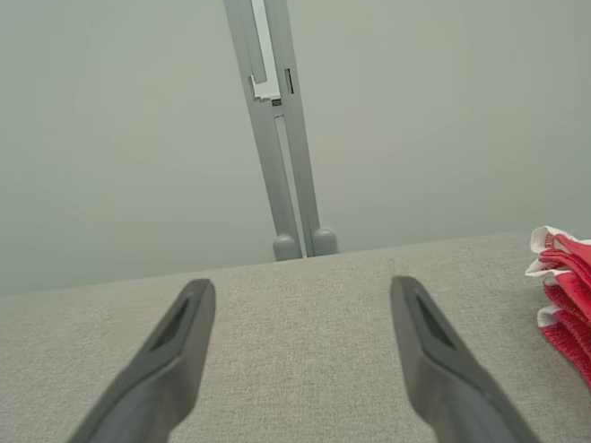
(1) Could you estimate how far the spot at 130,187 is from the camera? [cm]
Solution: About 73 cm.
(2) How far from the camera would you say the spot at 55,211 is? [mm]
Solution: About 755 mm.
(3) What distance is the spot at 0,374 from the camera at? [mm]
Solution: About 343 mm.
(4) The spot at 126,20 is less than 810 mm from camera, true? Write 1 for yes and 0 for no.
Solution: 1
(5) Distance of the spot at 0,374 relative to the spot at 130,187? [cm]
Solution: About 43 cm.
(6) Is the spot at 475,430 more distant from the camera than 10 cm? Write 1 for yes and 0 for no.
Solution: 0
